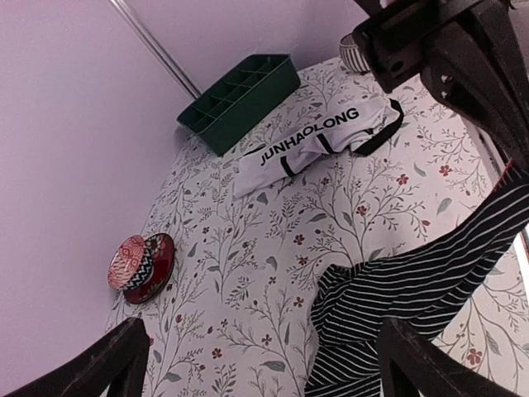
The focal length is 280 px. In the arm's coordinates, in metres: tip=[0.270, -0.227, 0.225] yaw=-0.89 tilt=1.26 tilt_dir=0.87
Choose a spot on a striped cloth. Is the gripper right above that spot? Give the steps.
Striped cloth: at (421, 287)
Where the gripper would land: (373, 375)
Offset right in the picture: about 0.069 m
Offset up in the picture: about 0.080 m
Picture right, in the arm's axes = (cos(yaw), sin(yaw)) = (cos(-0.89), sin(-0.89)) = (0.629, -0.777)
Picture up, in the arm's axes = (-sin(yaw), cos(yaw)) = (0.777, 0.629)
Move = offset right * picture right + offset up * picture up = 0.069 * (0.629, -0.777) + 0.080 * (0.777, 0.629) = (0.106, -0.003) m
New position = tip + move = (0.270, -0.227) + (0.106, -0.003) = (0.376, -0.230) m
Distance to move = sqrt(0.106^2 + (-0.003)^2) = 0.106 m
Lined up (within 0.02 m)? 0.106 >= 0.02, so no
